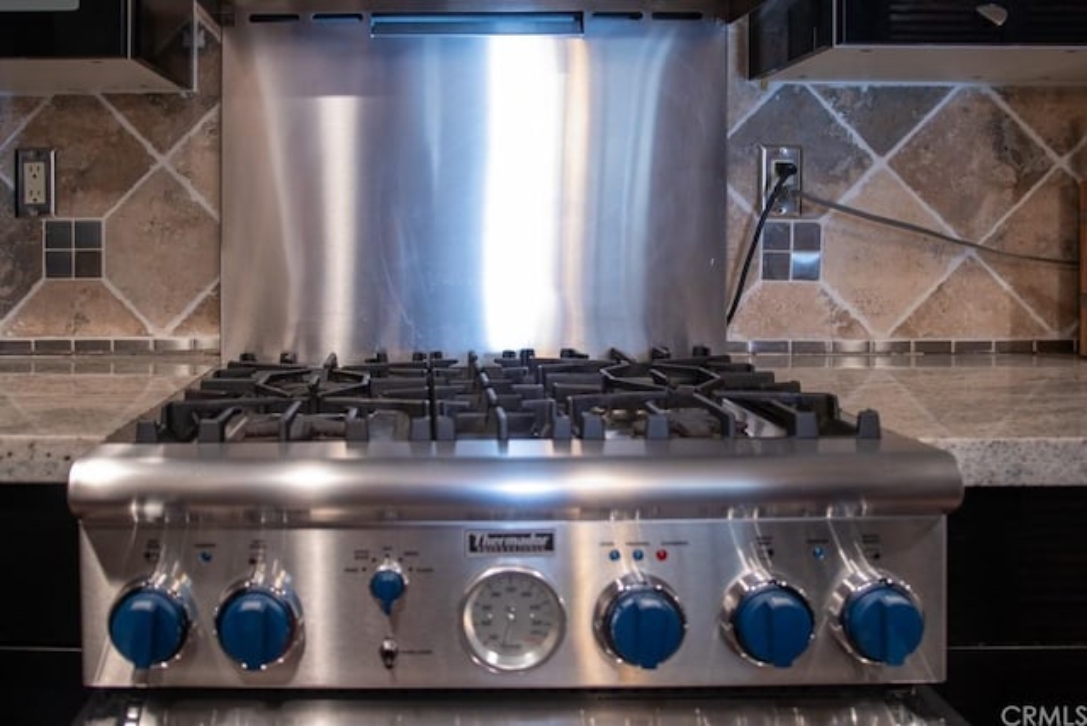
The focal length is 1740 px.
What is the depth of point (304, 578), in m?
1.54
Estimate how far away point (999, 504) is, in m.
1.70
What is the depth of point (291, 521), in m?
1.54
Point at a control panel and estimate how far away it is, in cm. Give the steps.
Pixel: (517, 606)
Edges: (89, 606), (938, 599)
Apparent span = sqrt((938 - 89)**2 + (606 - 599)**2) = 849 px
True span ~ 75.0 cm
Distance = focal length * true span / apparent span = 1740 * 75.0 / 849 = 153.7 cm
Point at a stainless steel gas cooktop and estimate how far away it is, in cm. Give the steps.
Pixel: (512, 533)
Edges: (84, 526), (940, 533)
Apparent span = sqrt((940 - 84)**2 + (533 - 526)**2) = 856 px
True span ~ 75.8 cm
Distance = focal length * true span / apparent span = 1740 * 75.8 / 856 = 154.1 cm
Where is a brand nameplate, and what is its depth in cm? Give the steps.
Pixel: (510, 543)
Edges: (467, 541), (554, 543)
Apparent span = sqrt((554 - 467)**2 + (543 - 541)**2) = 87 px
True span ~ 7.6 cm
Distance = focal length * true span / apparent span = 1740 * 7.6 / 87 = 152.0 cm
